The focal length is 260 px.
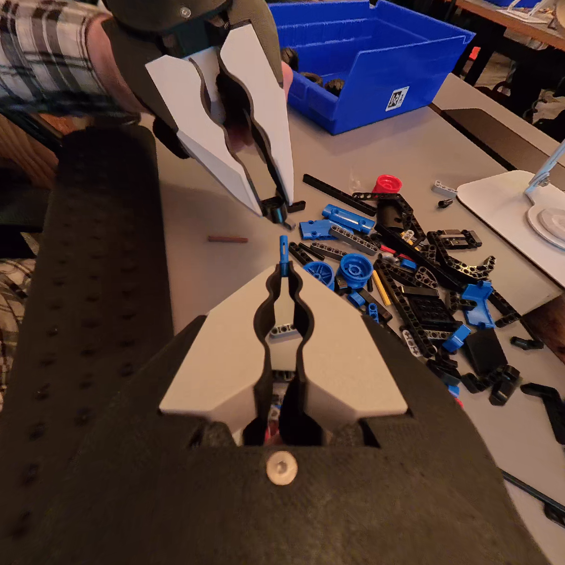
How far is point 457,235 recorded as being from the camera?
289mm

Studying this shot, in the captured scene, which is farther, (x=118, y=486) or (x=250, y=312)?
(x=250, y=312)

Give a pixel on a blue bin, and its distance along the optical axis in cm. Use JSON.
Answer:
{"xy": [393, 74], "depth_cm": 38.4}

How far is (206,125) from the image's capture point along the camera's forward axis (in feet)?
0.491

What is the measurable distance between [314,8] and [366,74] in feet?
0.720

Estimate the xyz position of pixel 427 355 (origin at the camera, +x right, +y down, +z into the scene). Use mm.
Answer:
(117, 59, 202)

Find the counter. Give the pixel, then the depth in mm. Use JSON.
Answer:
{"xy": [393, 157], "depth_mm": 391}

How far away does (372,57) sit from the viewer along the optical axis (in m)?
0.334

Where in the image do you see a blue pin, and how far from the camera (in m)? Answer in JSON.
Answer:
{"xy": [283, 254], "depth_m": 0.145}

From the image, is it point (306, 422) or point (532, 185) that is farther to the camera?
point (532, 185)

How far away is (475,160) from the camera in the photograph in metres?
0.406

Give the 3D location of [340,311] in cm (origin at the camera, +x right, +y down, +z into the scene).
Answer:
(2.2, 1.1, 9.6)

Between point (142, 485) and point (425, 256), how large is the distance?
0.280 metres

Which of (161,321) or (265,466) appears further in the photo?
(161,321)

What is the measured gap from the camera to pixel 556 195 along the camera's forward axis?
1.173ft

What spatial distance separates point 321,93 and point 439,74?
9.73 inches

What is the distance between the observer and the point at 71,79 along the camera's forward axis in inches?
9.02

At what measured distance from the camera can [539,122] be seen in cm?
174.2

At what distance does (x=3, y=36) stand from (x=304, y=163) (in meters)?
0.294

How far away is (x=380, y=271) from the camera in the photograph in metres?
0.251
